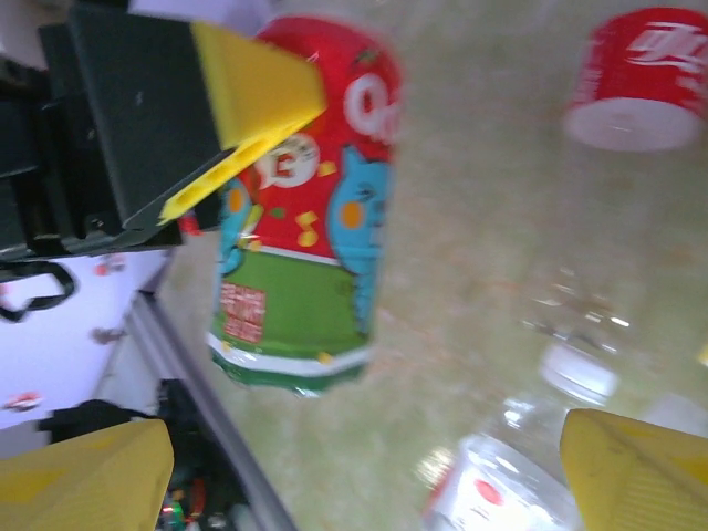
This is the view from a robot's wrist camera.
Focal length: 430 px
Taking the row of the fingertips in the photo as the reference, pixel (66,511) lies below it.
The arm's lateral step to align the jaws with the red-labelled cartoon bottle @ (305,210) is 1.8 cm to the left.
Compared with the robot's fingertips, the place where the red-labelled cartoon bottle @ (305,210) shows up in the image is higher.
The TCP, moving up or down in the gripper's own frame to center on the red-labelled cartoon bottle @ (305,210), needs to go 3.0 cm up.
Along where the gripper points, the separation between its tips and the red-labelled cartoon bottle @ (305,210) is 6.4 cm.
